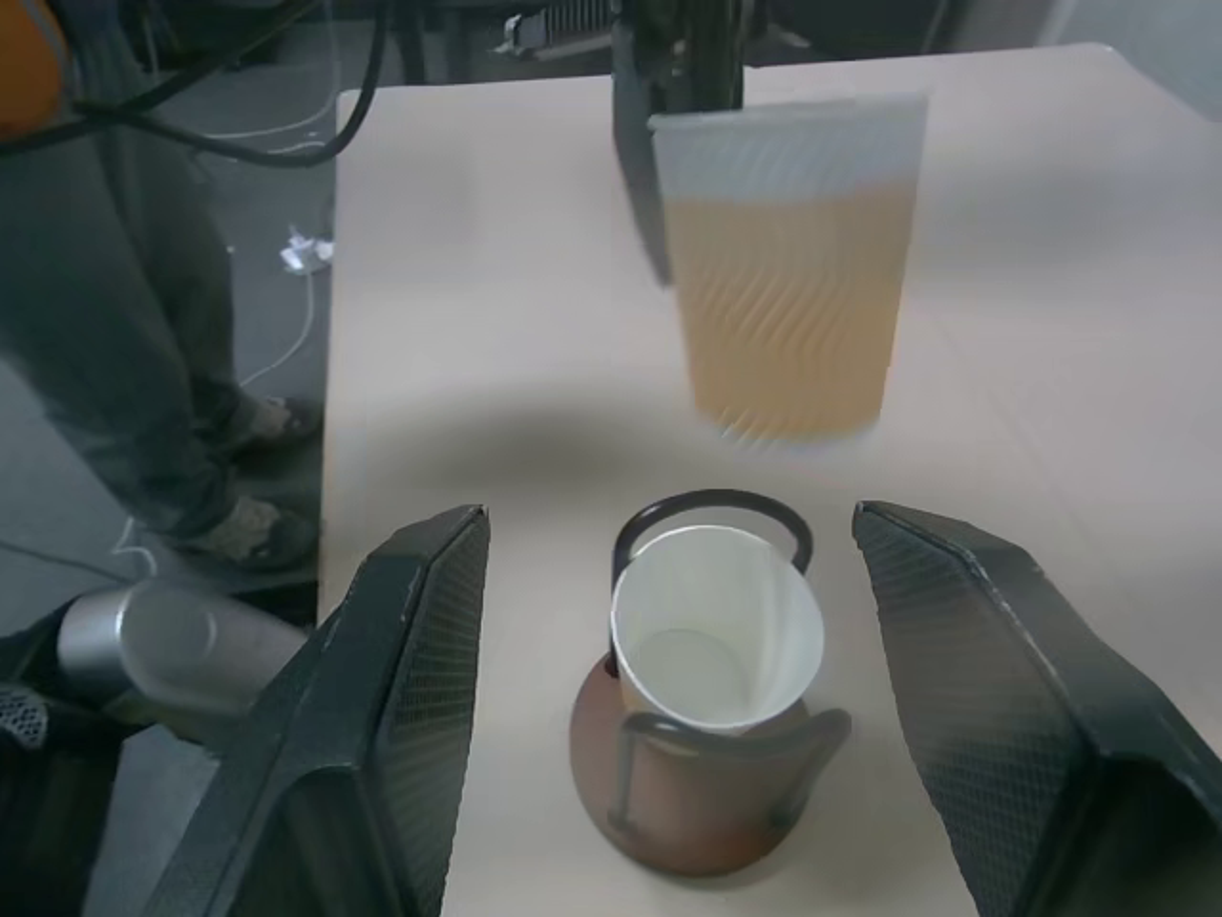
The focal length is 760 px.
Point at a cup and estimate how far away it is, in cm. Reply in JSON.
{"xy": [787, 199], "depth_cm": 16.8}
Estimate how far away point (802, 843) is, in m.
0.293
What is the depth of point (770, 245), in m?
0.175
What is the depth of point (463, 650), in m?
0.086
